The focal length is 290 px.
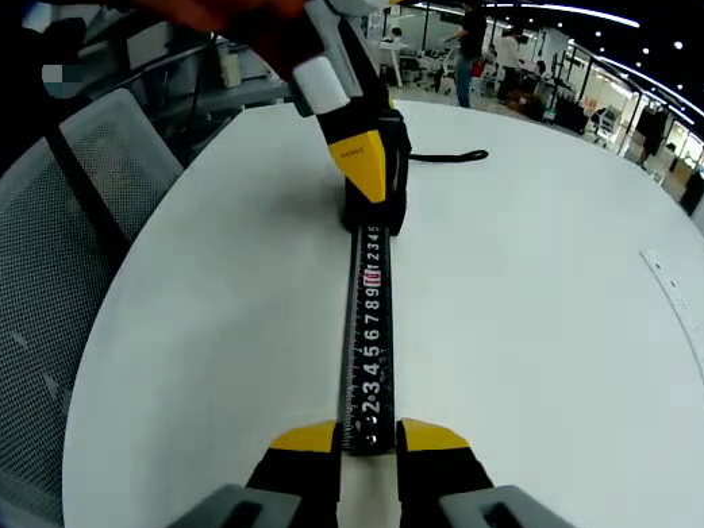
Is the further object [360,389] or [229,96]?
[229,96]

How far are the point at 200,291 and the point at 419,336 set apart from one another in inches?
5.89

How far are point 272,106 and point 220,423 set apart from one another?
0.554 meters

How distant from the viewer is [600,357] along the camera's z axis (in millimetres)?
138

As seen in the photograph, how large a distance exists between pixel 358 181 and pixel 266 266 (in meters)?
0.087

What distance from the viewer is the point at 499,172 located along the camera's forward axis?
1.008ft

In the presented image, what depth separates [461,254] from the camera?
0.670 feet

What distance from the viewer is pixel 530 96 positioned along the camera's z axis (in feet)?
10.700

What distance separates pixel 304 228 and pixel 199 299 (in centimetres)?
9.7

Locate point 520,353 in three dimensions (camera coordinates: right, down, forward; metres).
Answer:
(0.103, 0.053, 0.147)

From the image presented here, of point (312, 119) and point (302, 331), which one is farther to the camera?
point (312, 119)

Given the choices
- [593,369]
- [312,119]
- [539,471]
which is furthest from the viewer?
[312,119]

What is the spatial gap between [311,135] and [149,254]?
25.7cm

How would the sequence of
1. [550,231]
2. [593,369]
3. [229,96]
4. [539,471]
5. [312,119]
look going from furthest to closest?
[229,96] > [312,119] > [550,231] > [593,369] > [539,471]

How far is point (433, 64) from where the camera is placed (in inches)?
139.00

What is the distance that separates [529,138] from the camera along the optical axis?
0.427 m

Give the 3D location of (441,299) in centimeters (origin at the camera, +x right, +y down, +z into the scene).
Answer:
(5.7, 2.2, 17.6)

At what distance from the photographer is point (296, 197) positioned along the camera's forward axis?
0.254 meters

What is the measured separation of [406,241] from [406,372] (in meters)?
0.104

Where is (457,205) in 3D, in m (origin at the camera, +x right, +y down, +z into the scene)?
(0.096, -0.055, 0.248)

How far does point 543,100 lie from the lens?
317.2cm

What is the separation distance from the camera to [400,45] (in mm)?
3201

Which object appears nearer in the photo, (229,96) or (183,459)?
(183,459)
